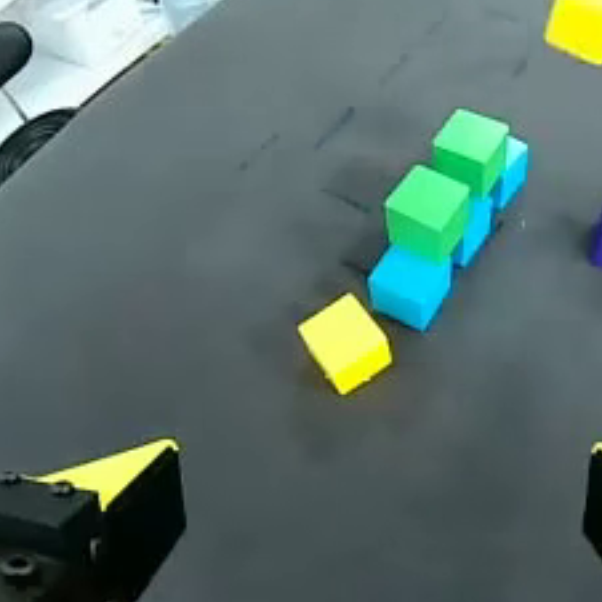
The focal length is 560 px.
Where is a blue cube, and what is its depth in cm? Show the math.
Location: (406, 286)
Endpoints: (371, 277), (443, 298)
Apparent span = sqrt((443 - 371)^2 + (298 - 277)^2) = 75 px
Real span ≈ 3.6 cm
Depth = focal length * real span / apparent span = 560 * 3.6 / 75 = 26.9 cm
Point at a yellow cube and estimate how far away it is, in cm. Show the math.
Location: (347, 342)
Endpoints: (325, 310), (369, 376)
Apparent span = sqrt((369 - 325)^2 + (376 - 310)^2) = 79 px
Real span ≈ 3.7 cm
Depth = focal length * real span / apparent span = 560 * 3.7 / 79 = 26.2 cm
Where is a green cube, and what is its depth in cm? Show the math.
Location: (424, 206)
Endpoints: (408, 251), (442, 176)
Apparent span = sqrt((442 - 408)^2 + (251 - 176)^2) = 82 px
Real span ≈ 3.9 cm
Depth = focal length * real span / apparent span = 560 * 3.9 / 82 = 26.6 cm
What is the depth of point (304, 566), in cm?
21.7
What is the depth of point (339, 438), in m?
0.252
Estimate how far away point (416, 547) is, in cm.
21.9
